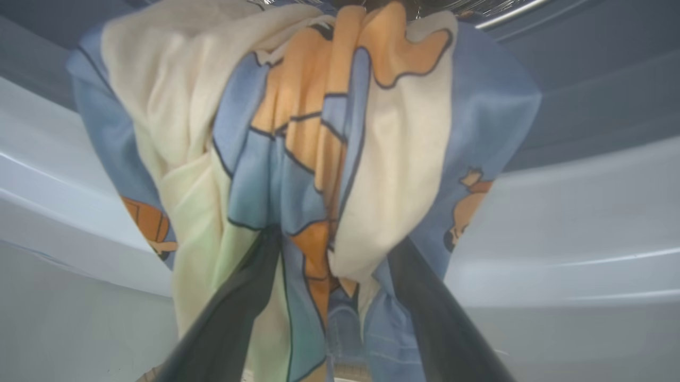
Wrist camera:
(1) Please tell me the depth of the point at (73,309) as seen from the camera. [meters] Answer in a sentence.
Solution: The camera's distance to the point at (73,309) comes out to 0.311 metres.
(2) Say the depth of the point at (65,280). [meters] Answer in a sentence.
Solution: The distance from the camera to the point at (65,280) is 0.327 metres.
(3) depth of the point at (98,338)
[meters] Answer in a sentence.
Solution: The point at (98,338) sits 0.299 metres from the camera.
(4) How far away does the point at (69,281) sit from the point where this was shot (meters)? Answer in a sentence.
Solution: The distance between the lens and the point at (69,281) is 0.327 metres.
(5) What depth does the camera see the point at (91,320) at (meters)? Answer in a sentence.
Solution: The camera sees the point at (91,320) at a depth of 0.307 metres.
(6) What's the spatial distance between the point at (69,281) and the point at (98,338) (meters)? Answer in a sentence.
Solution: The 3D distance between the point at (69,281) and the point at (98,338) comes to 0.092 metres.
